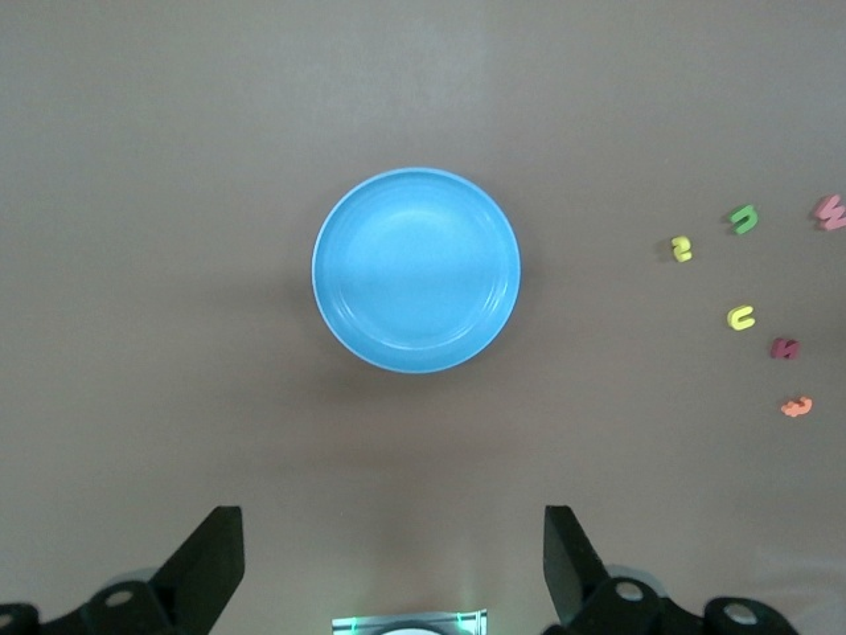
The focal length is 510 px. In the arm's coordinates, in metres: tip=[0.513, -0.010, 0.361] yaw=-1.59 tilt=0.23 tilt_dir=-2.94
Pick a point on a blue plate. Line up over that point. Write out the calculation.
Blue plate: at (415, 265)
Where the gripper would land: (396, 274)
Offset right in the image ≈ 0.019 m
Offset up in the image ≈ 0.008 m
Image right, in the arm's axes = (cos(yaw), sin(yaw)) = (cos(-1.59), sin(-1.59)) = (-0.019, -1.000)
Image up, in the arm's axes = (-sin(yaw), cos(yaw)) = (1.000, -0.019)
Move = offset right * image right + offset up * image up = 0.019 * (-0.019, -1.000) + 0.008 * (1.000, -0.019) = (0.008, -0.019) m
New position = tip + move = (0.513, -0.010) + (0.008, -0.019) = (0.521, -0.029) m
Length of the move = sqrt(0.008^2 + (-0.019)^2) = 0.021 m
Already lined up (within 0.02 m)? 0.021 >= 0.02, so no
